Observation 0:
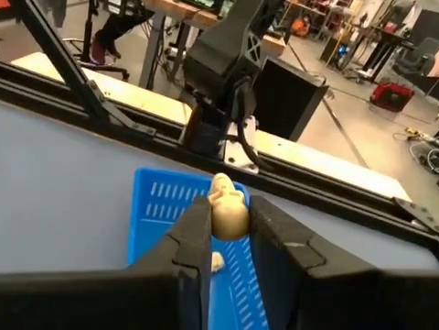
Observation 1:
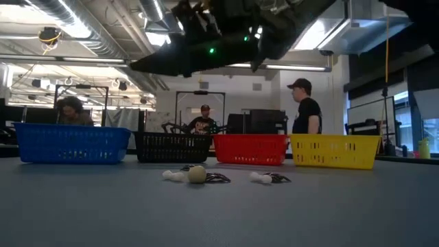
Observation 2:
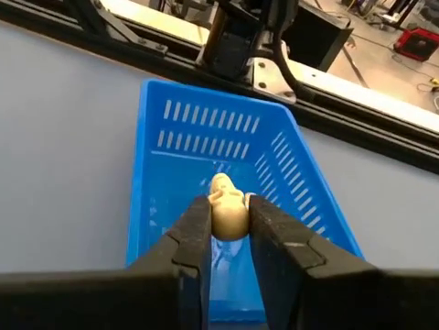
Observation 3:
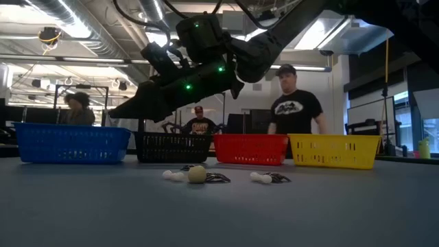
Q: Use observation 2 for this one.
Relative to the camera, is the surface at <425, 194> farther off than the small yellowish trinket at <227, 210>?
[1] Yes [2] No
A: 1
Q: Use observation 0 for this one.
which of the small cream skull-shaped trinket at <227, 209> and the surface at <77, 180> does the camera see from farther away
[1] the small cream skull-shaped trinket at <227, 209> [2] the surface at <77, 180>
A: 2
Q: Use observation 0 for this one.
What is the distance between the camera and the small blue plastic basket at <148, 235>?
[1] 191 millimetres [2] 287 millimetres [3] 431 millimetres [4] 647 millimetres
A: 2
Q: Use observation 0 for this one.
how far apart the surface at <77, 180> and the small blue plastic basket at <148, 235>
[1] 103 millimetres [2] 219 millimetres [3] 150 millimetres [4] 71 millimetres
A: 1
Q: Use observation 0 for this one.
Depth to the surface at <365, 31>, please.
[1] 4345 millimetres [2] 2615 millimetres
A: 1
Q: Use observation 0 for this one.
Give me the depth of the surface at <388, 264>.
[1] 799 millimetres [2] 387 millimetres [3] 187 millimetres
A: 2
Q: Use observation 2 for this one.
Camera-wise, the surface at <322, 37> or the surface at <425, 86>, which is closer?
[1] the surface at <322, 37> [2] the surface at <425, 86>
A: 1
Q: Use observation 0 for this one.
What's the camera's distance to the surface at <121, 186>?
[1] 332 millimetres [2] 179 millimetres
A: 1
